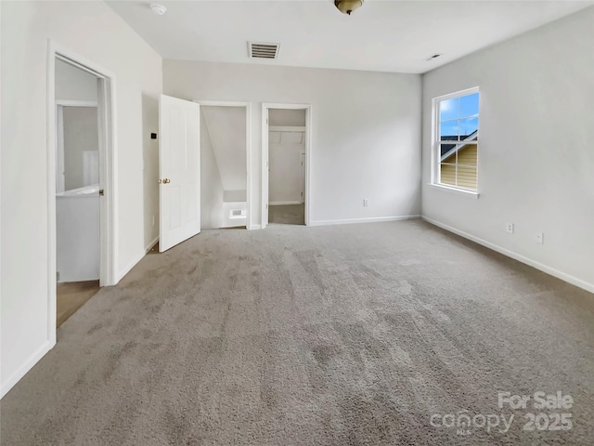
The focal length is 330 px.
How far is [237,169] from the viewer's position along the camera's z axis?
21.9ft

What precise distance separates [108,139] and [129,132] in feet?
1.64

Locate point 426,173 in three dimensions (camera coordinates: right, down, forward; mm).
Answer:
(2279, -874, 5871)

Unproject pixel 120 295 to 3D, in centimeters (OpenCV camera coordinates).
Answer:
(-158, 64, 298)

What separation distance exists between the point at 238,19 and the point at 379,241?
3196 millimetres

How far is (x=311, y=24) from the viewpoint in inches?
139

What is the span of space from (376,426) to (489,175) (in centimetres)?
385

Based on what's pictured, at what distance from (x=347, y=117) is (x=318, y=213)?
1.67 m

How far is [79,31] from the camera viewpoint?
8.30 feet

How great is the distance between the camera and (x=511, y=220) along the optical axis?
399 centimetres

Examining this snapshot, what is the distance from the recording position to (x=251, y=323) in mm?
2469

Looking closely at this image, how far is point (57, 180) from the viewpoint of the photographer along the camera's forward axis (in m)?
4.16

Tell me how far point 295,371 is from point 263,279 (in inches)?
58.8

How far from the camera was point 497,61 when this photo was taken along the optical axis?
4.09 m

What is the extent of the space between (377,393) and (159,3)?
3558 millimetres

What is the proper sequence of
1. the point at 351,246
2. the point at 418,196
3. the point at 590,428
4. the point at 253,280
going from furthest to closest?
1. the point at 418,196
2. the point at 351,246
3. the point at 253,280
4. the point at 590,428

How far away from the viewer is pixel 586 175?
309cm

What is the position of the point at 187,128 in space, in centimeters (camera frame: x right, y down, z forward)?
(-156, -133, 472)

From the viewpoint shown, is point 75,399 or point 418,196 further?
point 418,196

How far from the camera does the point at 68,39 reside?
238 centimetres

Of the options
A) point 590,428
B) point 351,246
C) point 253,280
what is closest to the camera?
point 590,428

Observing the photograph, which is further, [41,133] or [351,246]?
[351,246]

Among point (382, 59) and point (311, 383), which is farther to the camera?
point (382, 59)
